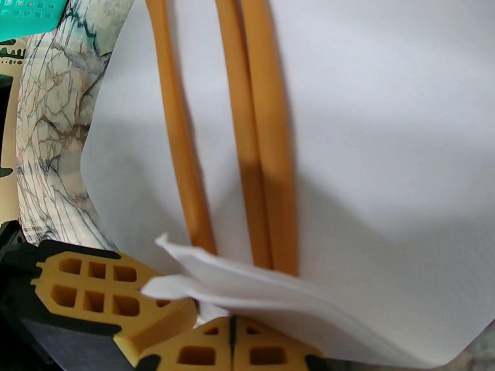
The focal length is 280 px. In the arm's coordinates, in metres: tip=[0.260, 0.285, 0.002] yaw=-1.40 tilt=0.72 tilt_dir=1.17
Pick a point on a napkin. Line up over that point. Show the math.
Napkin: pixel (387, 122)
Where the gripper would land: (241, 306)
Error right in the image ≈ 0.042 m
Error up in the image ≈ 0.064 m
Image right, in the arm's axes = (cos(yaw), sin(yaw)) = (cos(-1.40), sin(-1.40)) = (0.170, -0.985)
Image up, in the arm's axes = (-sin(yaw), cos(yaw)) = (0.985, 0.170)
Move = error right · image right + error up · image up = 0.042 · (0.170, -0.985) + 0.064 · (0.985, 0.170) = (0.070, -0.030) m
Target = tip + move = (0.260, 0.285) + (0.070, -0.030) = (0.330, 0.255) m
Length of the move = √(0.070² + (-0.030)²) = 0.076 m
Lined up before the move (within 0.02 m)? 0.076 ≥ 0.02, so no
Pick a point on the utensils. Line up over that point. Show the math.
Utensils: pixel (243, 122)
Where the gripper would land: (241, 306)
Error right in the image ≈ 0.002 m
Error up in the image ≈ 0.064 m
Image right, in the arm's axes = (cos(yaw), sin(yaw)) = (cos(-1.40), sin(-1.40)) = (0.170, -0.985)
Image up, in the arm's axes = (-sin(yaw), cos(yaw)) = (0.985, 0.170)
Move = error right · image right + error up · image up = 0.002 · (0.170, -0.985) + 0.064 · (0.985, 0.170) = (0.063, 0.009) m
Target = tip + move = (0.260, 0.285) + (0.063, 0.009) = (0.323, 0.294) m
Length of the move = √(0.063² + 0.009²) = 0.064 m
Lined up before the move (within 0.02 m)? 0.064 ≥ 0.02, so no
